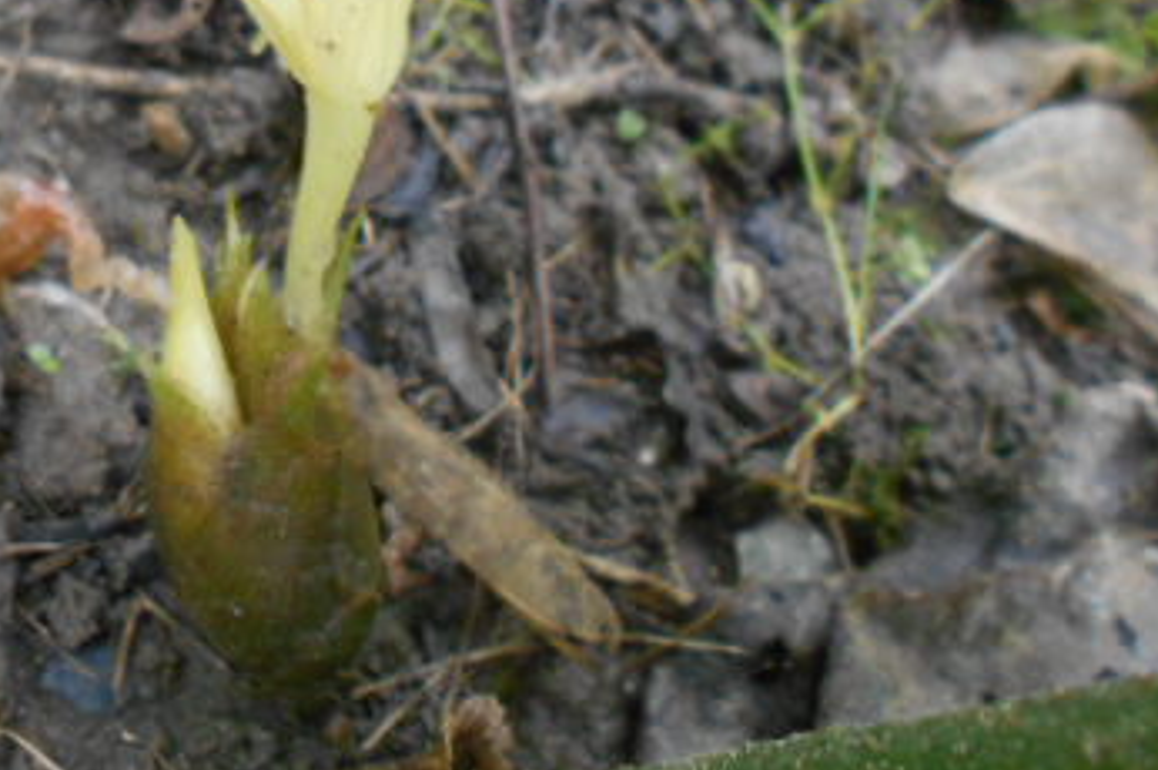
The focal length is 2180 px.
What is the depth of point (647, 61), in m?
0.266
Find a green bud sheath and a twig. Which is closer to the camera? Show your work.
Green bud sheath: pixel (266, 497), depth ≈ 18.9 cm
Twig: pixel (510, 45), depth ≈ 25.6 cm
Depths: 18.9 < 25.6
Closer to the camera: green bud sheath
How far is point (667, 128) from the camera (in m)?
0.260
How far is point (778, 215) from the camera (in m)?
0.259
